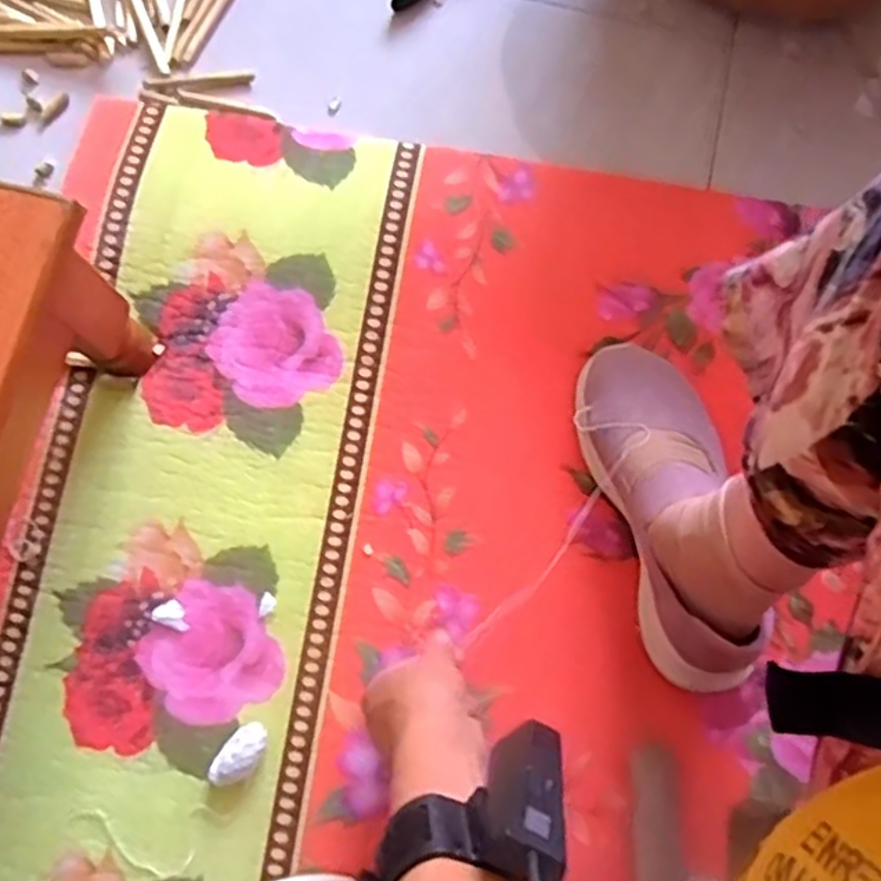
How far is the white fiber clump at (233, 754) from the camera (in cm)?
58.1
